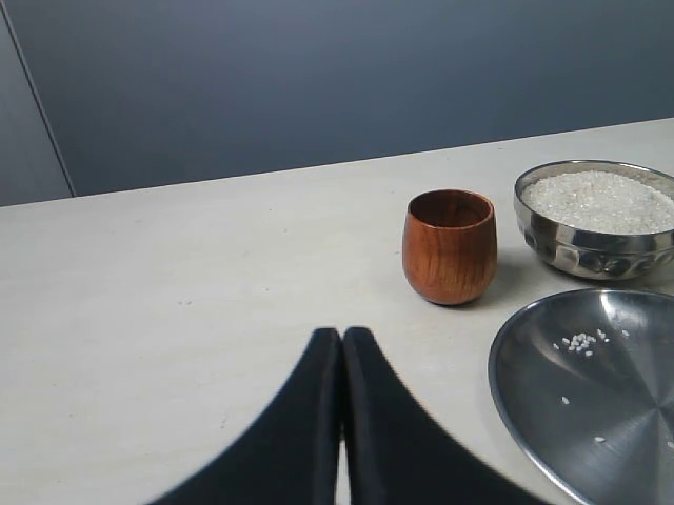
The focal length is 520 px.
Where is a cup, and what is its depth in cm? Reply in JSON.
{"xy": [449, 245], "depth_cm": 37.8}
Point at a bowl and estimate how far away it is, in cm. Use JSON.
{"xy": [596, 218], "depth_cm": 40.7}
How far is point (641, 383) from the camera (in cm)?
33.8
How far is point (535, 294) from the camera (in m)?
0.425
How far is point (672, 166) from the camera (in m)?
0.611
